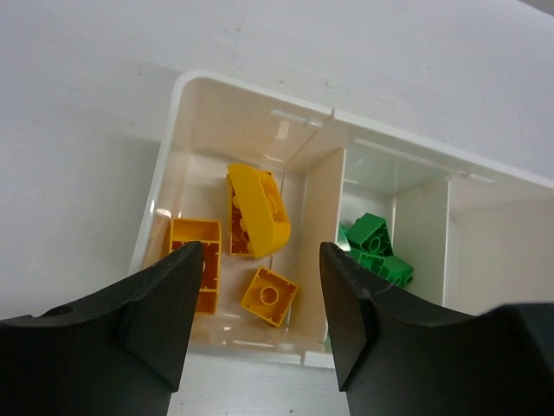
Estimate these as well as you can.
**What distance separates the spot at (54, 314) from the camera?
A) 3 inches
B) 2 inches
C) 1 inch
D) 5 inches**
A)

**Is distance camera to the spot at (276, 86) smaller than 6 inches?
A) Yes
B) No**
B)

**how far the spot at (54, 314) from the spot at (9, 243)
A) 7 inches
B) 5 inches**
A)

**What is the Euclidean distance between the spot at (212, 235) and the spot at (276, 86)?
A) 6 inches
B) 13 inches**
A)

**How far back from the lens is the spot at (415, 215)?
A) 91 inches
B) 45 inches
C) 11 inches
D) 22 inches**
C)

